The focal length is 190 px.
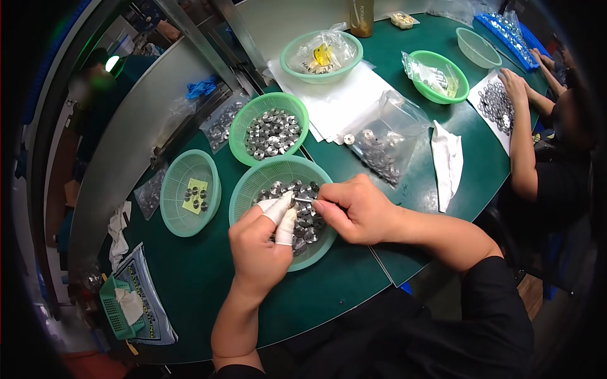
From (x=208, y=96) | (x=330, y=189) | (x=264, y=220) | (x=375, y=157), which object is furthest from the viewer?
(x=208, y=96)

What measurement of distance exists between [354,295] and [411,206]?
19.7 centimetres

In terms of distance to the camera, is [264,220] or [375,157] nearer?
[264,220]

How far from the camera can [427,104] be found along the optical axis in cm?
35.9

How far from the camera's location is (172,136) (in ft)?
1.305

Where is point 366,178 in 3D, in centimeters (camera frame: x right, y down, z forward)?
(7.4, -1.8, 24.0)

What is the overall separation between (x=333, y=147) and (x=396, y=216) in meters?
0.196

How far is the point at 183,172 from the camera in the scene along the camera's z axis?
0.413 m

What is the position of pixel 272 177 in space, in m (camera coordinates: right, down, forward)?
(-0.068, -0.029, 0.364)

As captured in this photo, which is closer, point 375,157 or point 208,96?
point 375,157

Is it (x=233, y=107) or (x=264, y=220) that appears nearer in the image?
(x=264, y=220)

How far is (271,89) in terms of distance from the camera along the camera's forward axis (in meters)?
0.433

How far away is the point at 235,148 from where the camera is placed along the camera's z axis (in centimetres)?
36.2

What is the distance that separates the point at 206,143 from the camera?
445 mm

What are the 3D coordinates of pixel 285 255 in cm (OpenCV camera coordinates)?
(-2.7, 7.5, 22.0)

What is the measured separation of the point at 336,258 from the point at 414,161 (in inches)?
9.51

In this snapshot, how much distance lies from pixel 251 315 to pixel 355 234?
0.648 feet

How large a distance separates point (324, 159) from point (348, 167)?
0.049 meters

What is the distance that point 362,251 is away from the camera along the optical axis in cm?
32.6

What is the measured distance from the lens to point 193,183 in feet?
1.380

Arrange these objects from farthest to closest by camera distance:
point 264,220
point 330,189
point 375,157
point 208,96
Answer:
point 208,96 > point 375,157 > point 330,189 > point 264,220

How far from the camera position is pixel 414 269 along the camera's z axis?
0.304m

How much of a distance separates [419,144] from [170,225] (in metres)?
0.563
